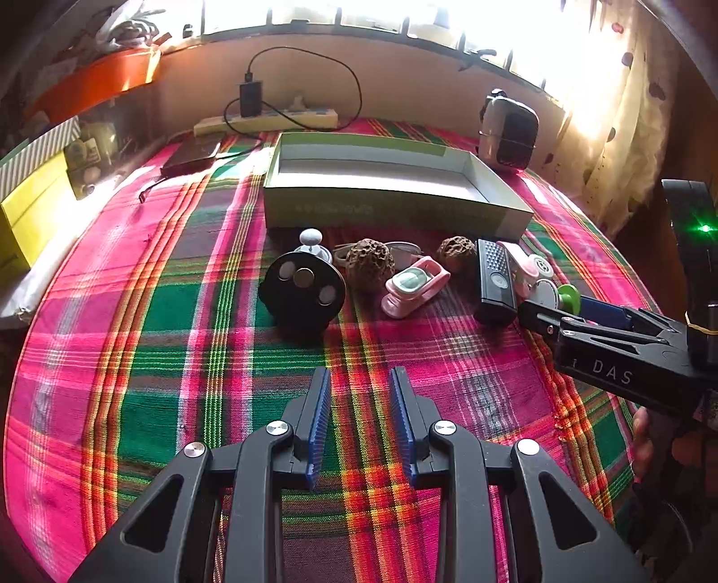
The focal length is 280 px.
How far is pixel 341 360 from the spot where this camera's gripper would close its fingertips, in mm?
12

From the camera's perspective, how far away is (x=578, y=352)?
9.7 centimetres

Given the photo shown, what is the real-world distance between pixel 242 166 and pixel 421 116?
17.99 inches

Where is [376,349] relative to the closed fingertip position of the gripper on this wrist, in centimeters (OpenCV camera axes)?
(0.9, -1.1, 1.3)

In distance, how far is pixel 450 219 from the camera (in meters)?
0.214

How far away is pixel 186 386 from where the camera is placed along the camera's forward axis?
0.114 m

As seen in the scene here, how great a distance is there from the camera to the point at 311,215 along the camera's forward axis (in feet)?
0.634

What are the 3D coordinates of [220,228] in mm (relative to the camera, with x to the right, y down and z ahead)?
(-110, -60, 194)

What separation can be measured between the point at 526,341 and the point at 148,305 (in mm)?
249

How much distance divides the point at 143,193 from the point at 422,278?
0.284 m

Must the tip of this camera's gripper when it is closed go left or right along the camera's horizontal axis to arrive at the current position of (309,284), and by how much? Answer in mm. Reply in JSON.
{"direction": "left", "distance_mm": 25}

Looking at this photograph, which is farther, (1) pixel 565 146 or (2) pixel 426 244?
(1) pixel 565 146

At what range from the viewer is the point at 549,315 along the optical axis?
0.140 m

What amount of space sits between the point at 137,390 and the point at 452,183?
1.166 ft

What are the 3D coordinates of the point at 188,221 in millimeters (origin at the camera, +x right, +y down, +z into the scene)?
(-146, -72, 197)

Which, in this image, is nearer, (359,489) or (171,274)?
(359,489)

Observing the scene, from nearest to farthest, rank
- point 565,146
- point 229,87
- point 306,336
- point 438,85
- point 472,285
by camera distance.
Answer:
point 306,336
point 472,285
point 229,87
point 438,85
point 565,146

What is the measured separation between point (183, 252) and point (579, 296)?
29.0 cm

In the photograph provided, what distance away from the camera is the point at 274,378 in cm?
12.5

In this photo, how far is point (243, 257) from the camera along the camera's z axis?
0.576ft

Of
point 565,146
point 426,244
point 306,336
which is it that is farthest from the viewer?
point 565,146

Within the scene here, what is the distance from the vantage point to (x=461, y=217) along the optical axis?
212mm

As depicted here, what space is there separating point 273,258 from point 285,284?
0.044 meters

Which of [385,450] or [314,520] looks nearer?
[314,520]

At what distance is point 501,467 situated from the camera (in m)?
0.061

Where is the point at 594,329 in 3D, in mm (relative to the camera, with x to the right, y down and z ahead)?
(119, 13, 102)

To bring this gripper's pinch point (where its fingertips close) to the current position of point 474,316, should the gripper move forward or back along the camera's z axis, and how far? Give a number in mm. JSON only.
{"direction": "forward", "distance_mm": 28}
